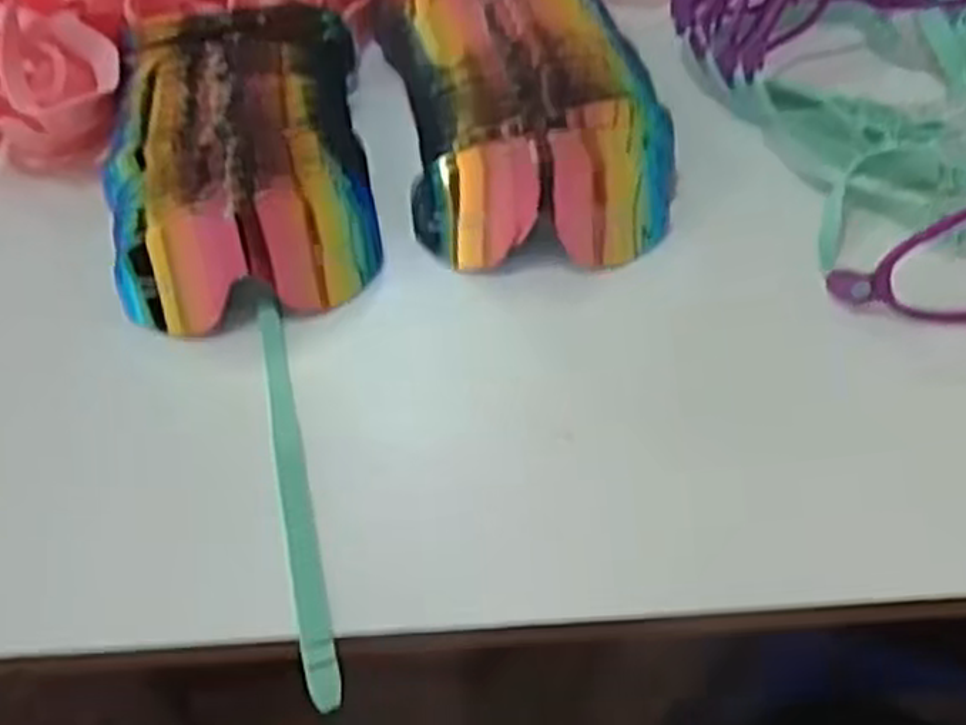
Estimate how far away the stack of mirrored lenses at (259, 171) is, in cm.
56.3
